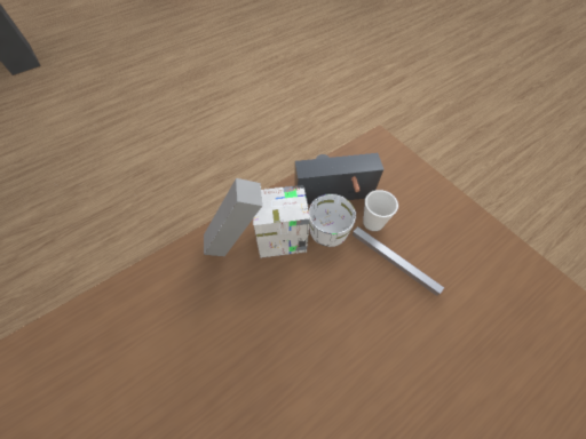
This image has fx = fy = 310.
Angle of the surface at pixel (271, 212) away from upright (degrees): 90
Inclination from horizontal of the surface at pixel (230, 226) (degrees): 90
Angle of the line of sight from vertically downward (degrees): 31
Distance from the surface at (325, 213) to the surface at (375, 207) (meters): 0.124
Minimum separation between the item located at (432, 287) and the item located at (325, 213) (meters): 0.009
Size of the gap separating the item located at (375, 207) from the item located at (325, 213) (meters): 0.027
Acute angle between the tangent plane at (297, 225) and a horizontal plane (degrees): 89
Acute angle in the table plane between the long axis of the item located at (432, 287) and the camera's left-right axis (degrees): 41
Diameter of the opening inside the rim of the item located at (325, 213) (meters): 0.102
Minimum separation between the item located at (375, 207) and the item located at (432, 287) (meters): 0.020
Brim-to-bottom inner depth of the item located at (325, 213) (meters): 0.072
